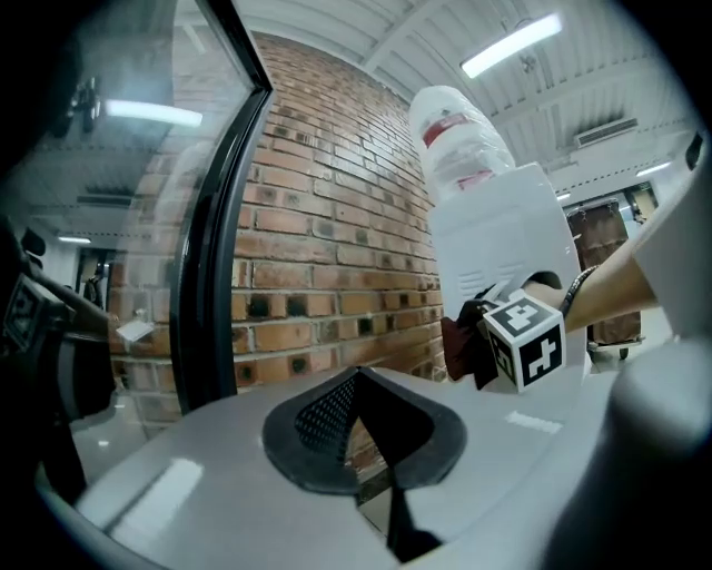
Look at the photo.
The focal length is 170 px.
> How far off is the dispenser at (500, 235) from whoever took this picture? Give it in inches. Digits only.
9.8
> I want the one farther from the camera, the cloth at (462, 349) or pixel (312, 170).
pixel (312, 170)
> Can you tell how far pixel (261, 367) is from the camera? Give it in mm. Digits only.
269
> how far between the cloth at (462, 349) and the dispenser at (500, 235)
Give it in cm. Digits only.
22.2
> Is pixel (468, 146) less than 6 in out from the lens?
No.
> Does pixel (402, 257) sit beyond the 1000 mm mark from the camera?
No.
